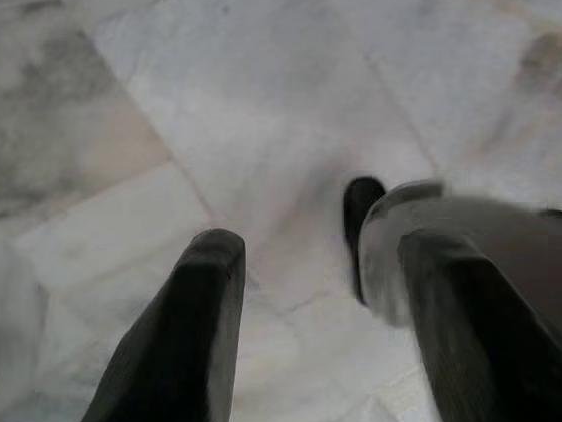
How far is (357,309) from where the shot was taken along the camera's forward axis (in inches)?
24.41

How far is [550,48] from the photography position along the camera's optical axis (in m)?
0.57

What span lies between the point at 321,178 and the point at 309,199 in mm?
36

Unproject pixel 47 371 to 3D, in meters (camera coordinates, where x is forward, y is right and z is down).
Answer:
(0.682, -0.387, 0.266)

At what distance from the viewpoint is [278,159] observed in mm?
612

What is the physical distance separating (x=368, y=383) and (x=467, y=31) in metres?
0.55

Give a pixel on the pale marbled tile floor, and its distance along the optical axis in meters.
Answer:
[222, 128], 0.612 meters

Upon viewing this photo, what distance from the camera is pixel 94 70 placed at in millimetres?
621

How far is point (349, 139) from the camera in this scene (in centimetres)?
60.1

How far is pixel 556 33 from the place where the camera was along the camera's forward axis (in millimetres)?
566

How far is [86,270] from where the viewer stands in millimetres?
655

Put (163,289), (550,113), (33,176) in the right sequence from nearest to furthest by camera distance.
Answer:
1. (163,289)
2. (550,113)
3. (33,176)

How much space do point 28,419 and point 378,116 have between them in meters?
0.76

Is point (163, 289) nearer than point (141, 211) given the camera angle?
Yes

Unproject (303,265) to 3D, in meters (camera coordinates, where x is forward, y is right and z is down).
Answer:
(0.623, 0.034, 0.083)

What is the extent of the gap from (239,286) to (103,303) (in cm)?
64.0

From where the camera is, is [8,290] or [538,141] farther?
[8,290]

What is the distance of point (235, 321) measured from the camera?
88mm
